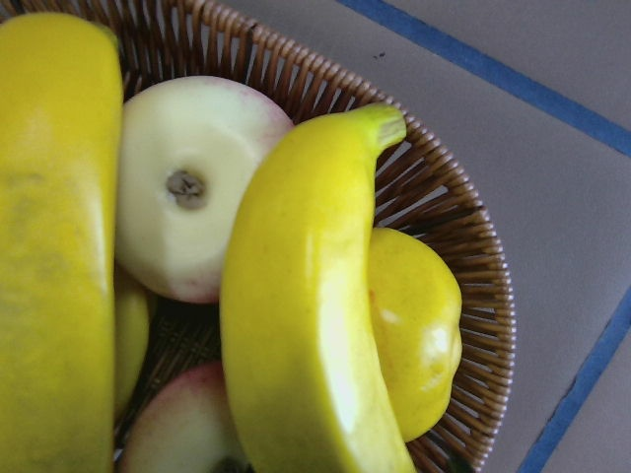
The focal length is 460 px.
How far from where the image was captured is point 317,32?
21.0 cm

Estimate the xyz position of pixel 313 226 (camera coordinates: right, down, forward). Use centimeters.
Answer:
(-0.1, -0.2, 11.0)

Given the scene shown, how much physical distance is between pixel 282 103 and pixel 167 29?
0.05 metres

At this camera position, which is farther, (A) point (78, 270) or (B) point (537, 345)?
(B) point (537, 345)

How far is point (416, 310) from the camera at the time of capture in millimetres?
139

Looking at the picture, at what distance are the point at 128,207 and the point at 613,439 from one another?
239 mm

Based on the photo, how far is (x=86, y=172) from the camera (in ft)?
0.36

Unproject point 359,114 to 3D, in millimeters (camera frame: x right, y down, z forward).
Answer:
(13, -37, 140)

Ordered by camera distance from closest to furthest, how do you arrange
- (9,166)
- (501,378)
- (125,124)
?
(9,166)
(125,124)
(501,378)

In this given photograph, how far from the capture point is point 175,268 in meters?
0.14

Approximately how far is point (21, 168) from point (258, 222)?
0.06 m

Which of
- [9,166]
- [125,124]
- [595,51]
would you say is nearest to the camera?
[9,166]

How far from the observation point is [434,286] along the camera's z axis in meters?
0.14

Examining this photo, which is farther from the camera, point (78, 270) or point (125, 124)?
point (125, 124)

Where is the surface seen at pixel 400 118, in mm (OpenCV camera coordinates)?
(28, -38, 151)

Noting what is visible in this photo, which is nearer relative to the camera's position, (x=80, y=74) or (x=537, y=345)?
(x=80, y=74)

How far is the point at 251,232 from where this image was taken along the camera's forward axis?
0.11m

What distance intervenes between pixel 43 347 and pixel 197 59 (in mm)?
126

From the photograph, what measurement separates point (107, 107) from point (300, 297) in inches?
2.77

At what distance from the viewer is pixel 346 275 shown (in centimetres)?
11.0

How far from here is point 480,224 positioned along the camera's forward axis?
0.17 metres

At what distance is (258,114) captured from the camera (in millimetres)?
146

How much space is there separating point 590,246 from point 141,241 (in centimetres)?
19.3
